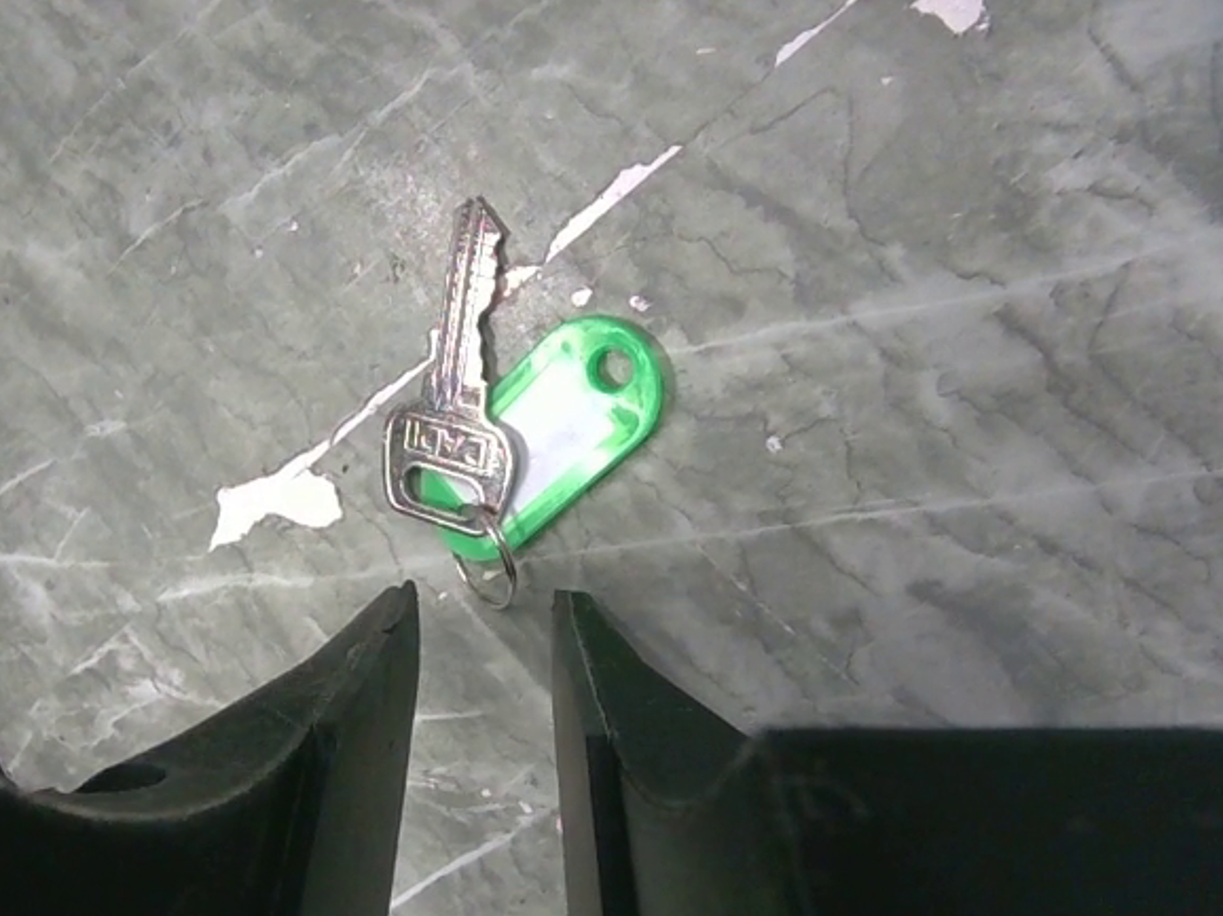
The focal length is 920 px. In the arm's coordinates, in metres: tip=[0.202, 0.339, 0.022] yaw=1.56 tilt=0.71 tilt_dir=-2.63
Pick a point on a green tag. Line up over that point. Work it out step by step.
Green tag: at (576, 413)
Where the gripper would land: (514, 587)
Gap right in the picture ≈ 0.012 m
Gap up in the picture ≈ 0.032 m
Picture right, in the arm's axes = (cos(yaw), sin(yaw)) = (cos(1.56), sin(1.56)) = (0.011, 1.000)
Picture up, in the arm's axes = (-sin(yaw), cos(yaw)) = (-1.000, 0.011)
Move = gap right * picture right + gap up * picture up = 0.012 * (0.011, 1.000) + 0.032 * (-1.000, 0.011) = (-0.032, 0.012) m
Target = tip + move = (0.202, 0.339) + (-0.032, 0.012) = (0.170, 0.351) m
Distance to move = sqrt((-0.032)^2 + 0.012^2) = 0.034 m
Already lined up (within 0.02 m)? 0.034 >= 0.02, so no
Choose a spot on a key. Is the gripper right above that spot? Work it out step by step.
Key: at (447, 441)
Where the gripper would land: (514, 587)
Gap right in the picture ≈ -0.011 m
Gap up in the picture ≈ 0.026 m
Picture right, in the arm's axes = (cos(yaw), sin(yaw)) = (cos(1.56), sin(1.56)) = (0.011, 1.000)
Picture up, in the arm's axes = (-sin(yaw), cos(yaw)) = (-1.000, 0.011)
Move = gap right * picture right + gap up * picture up = -0.011 * (0.011, 1.000) + 0.026 * (-1.000, 0.011) = (-0.026, -0.011) m
Target = tip + move = (0.202, 0.339) + (-0.026, -0.011) = (0.176, 0.328) m
Distance to move = sqrt((-0.026)^2 + (-0.011)^2) = 0.028 m
Lined up (within 0.02 m)? 0.028 >= 0.02, so no
